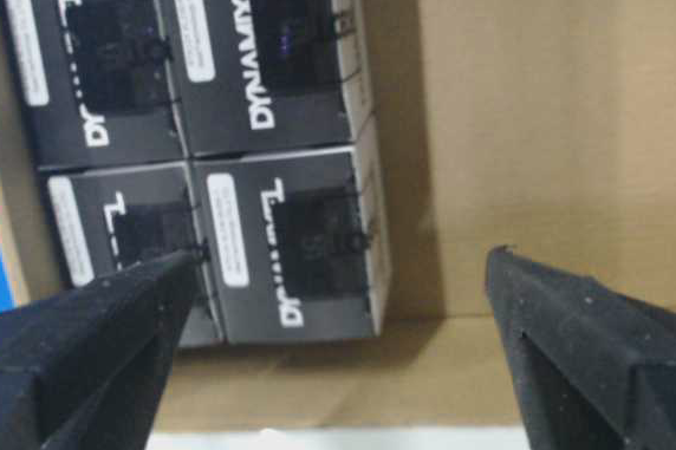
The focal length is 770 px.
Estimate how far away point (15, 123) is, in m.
0.227
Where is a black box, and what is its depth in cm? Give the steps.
Pixel: (154, 60)
Edge pixels: (18, 67), (364, 40)
Span in pixels = √((364 − 18)² + (67 − 40)²) = 347 px
Real span ≈ 10.5 cm
Distance = focal length × real span / span in pixels = 770 × 10.5 / 347 = 23.3 cm
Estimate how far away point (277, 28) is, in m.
0.213
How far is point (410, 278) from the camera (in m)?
0.280
